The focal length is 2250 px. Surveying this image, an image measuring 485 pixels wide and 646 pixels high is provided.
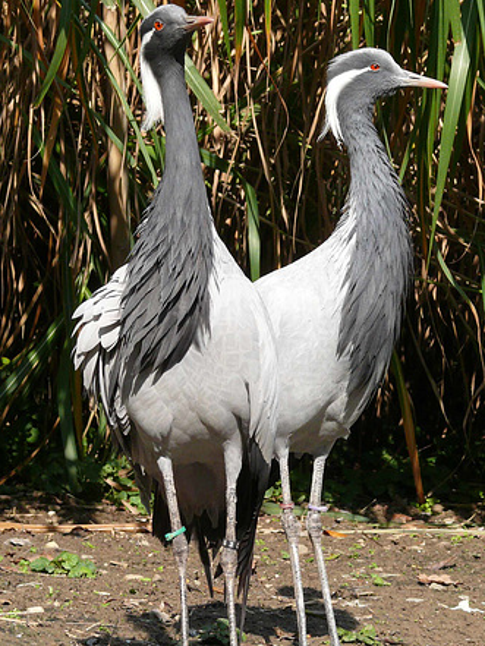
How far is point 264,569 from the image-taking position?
9743 millimetres

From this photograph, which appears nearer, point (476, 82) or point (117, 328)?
point (117, 328)

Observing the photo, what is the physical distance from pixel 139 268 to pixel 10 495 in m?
4.97

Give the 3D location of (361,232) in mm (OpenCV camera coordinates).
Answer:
(407, -311, 7691)

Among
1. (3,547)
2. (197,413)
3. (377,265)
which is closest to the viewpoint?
(197,413)

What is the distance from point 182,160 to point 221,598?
305 centimetres

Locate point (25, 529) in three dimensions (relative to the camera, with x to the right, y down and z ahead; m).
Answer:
(-0.97, 0.92, 10.06)

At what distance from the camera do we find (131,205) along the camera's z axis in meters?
11.3

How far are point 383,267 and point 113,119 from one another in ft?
10.0

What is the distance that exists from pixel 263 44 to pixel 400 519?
8.35 feet

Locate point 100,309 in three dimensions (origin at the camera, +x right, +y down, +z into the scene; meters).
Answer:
(-0.43, -0.04, 6.74)

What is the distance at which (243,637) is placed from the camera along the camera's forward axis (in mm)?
7838

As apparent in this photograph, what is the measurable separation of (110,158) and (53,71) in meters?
3.83

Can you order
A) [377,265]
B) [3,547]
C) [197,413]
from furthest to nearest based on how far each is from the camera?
[3,547], [377,265], [197,413]

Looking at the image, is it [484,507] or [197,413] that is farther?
[484,507]

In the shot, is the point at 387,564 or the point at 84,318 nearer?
the point at 84,318

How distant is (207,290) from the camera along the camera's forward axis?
20.5 feet

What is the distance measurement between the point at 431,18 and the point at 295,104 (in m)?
3.39

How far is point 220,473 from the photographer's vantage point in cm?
700

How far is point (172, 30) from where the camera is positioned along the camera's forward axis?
6.41m

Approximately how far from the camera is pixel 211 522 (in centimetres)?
733

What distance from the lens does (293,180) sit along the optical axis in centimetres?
1184

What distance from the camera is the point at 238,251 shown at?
1179cm
